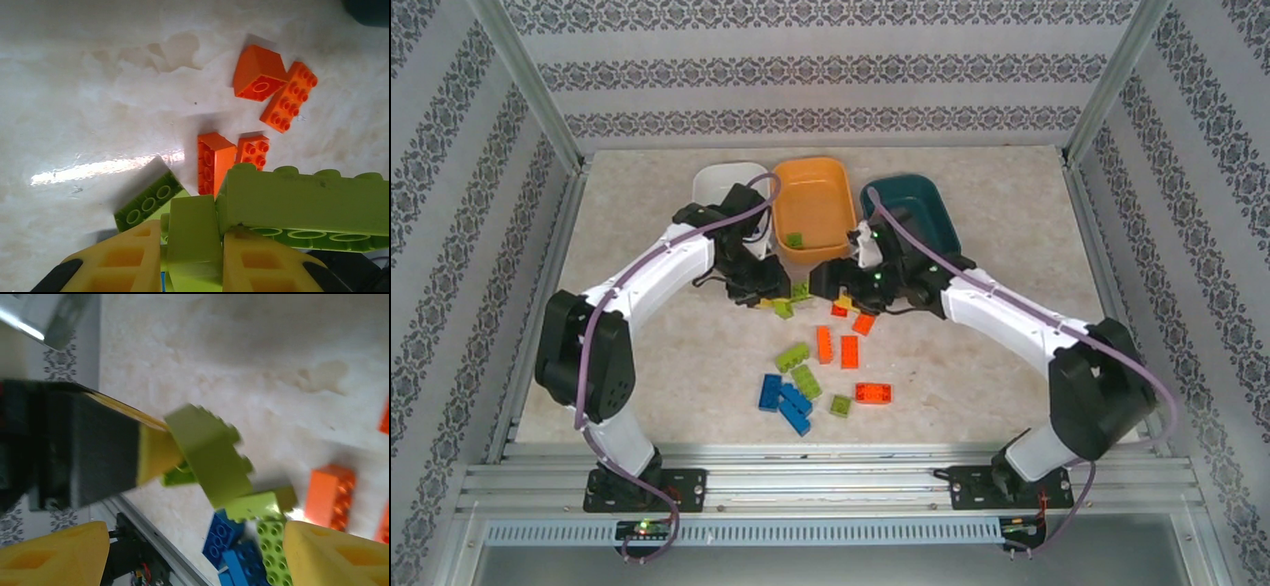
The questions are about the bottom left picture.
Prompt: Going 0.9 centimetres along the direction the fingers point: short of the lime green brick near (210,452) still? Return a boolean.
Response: True

